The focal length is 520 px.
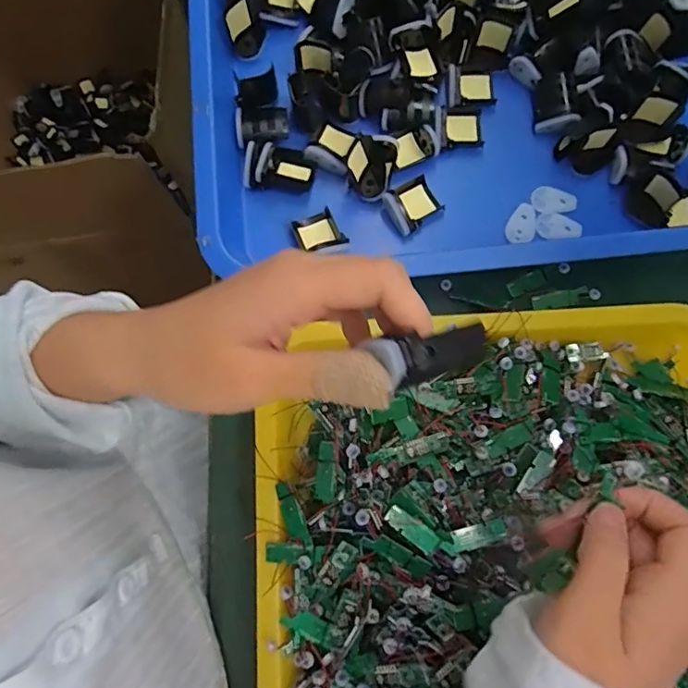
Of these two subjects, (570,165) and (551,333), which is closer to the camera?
(551,333)

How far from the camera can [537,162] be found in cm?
42.4

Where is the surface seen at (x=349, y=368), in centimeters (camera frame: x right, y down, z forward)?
(0.2, 0.8, 18.1)

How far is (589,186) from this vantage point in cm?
41.4

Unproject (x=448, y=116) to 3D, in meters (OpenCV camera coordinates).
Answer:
(0.086, -0.189, 0.419)

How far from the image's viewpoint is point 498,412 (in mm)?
345

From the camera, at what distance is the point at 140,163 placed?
0.580 meters

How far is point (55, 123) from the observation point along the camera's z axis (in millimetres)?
1094

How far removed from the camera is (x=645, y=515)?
0.225 metres

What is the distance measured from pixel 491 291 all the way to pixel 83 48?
1.085 meters

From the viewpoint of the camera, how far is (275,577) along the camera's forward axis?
1.082 ft

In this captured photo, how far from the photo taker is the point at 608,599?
200mm

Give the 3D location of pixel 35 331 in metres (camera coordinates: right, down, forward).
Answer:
(-0.133, -0.006, 0.230)

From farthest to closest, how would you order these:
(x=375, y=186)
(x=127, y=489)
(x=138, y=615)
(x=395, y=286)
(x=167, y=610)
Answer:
(x=375, y=186), (x=127, y=489), (x=167, y=610), (x=138, y=615), (x=395, y=286)

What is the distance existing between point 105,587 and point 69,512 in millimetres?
38

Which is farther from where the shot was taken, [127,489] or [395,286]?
[127,489]

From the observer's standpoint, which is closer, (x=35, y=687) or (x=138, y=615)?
(x=35, y=687)

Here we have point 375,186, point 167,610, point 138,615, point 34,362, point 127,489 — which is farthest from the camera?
point 375,186

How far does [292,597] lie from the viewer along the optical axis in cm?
33.4

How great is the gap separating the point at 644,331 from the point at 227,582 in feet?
1.130

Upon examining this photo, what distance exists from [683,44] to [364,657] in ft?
1.691

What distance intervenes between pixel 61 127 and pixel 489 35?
101.5 cm

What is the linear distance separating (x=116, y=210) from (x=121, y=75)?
723 millimetres
